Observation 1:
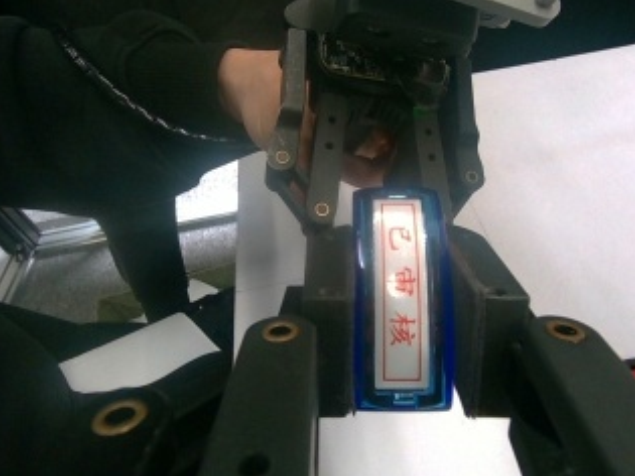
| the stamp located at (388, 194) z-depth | 11 centimetres |
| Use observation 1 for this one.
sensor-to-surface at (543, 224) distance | 33 centimetres |
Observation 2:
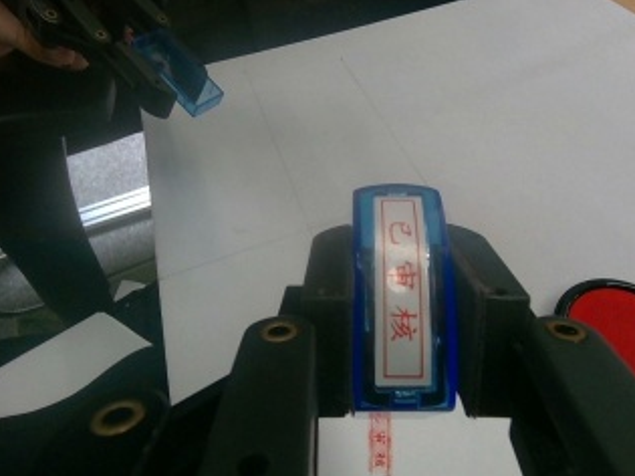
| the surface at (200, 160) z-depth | 37 centimetres |
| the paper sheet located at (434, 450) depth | 21 centimetres |
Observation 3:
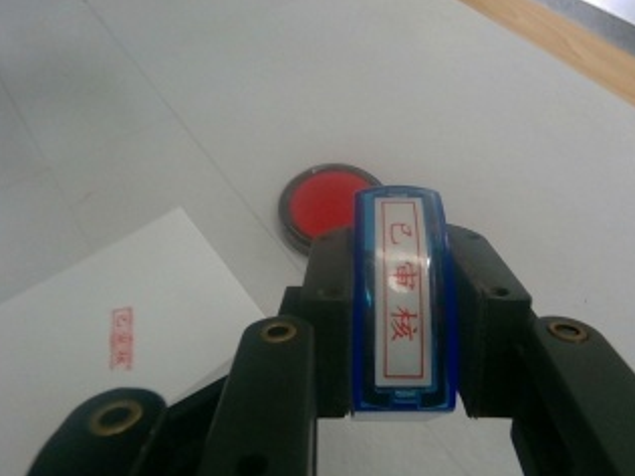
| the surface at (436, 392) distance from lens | 8 centimetres |
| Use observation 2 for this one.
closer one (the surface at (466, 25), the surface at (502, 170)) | The surface at (502, 170) |
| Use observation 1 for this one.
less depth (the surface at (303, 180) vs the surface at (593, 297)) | The surface at (303, 180) |
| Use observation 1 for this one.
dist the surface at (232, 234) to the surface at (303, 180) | 129 centimetres |
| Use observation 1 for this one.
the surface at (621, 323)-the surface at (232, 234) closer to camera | The surface at (621, 323) |
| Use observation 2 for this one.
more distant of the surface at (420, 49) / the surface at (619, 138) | The surface at (420, 49) |
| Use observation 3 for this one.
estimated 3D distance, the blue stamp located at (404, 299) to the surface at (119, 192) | 26 centimetres |
